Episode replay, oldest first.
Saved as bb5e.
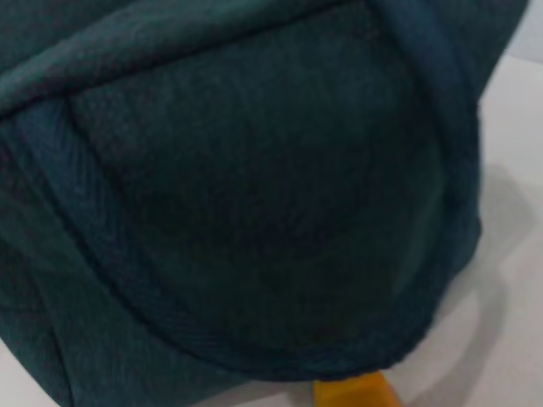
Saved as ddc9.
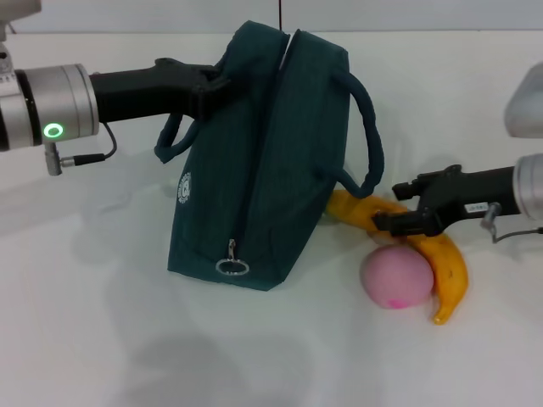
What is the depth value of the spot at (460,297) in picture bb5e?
10.9 inches, roughly.
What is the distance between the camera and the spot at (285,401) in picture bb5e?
10.3 inches from the camera.
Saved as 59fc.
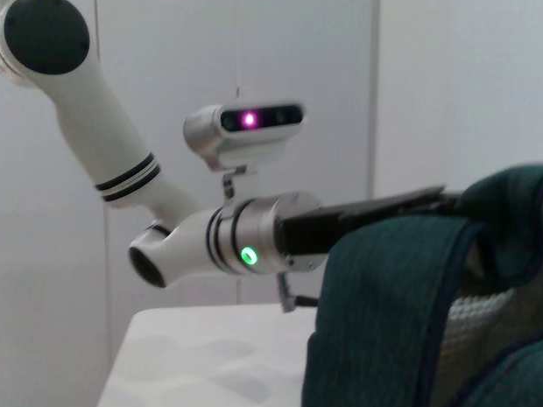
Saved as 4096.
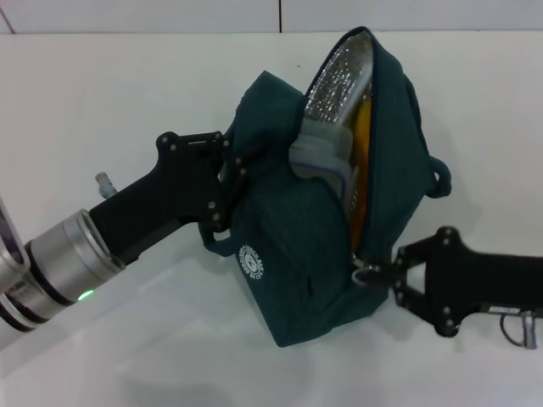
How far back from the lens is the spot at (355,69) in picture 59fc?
Looks like 55.4 inches.
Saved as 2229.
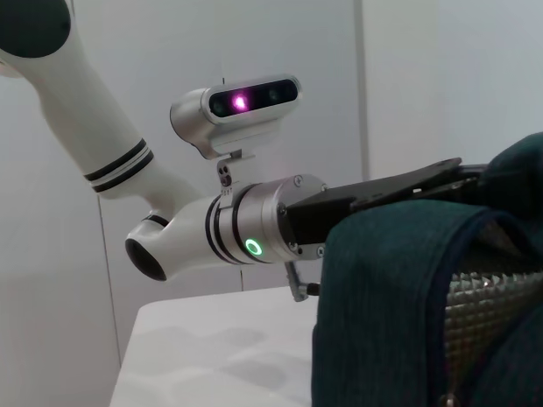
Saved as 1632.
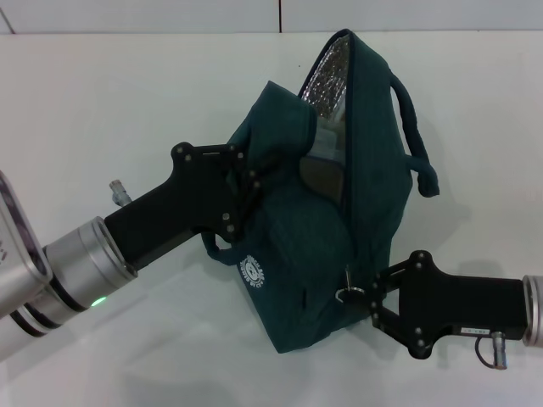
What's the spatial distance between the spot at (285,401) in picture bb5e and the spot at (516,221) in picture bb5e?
About 6.4 inches.
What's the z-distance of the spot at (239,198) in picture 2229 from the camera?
I'd estimate 15.2 inches.
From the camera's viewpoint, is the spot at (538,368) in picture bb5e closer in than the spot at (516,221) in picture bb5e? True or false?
true
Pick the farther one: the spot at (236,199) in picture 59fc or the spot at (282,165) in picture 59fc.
The more distant is the spot at (282,165) in picture 59fc.
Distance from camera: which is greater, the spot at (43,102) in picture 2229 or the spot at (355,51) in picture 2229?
Looks like the spot at (355,51) in picture 2229.
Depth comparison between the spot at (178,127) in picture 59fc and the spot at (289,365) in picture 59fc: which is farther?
My answer is the spot at (178,127) in picture 59fc.
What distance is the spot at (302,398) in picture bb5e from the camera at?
Maybe 10.3 inches.
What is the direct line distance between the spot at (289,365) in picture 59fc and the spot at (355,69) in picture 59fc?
Estimated: 39.7 inches.
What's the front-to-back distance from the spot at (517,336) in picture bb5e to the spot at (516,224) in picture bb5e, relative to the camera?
That's about 1.6 inches.
